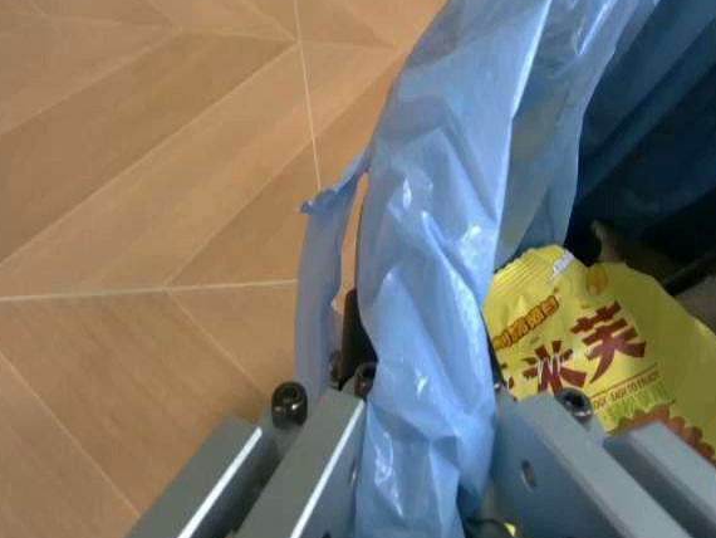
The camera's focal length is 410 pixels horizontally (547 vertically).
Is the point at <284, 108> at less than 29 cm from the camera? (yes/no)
no

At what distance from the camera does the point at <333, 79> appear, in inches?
29.6 in.

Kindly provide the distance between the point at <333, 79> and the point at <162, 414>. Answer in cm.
Around 51.5 cm, point to point.

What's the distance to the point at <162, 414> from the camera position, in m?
0.436 m or so.

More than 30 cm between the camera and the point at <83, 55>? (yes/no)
yes

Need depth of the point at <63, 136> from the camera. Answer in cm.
Depth: 57.7 cm.

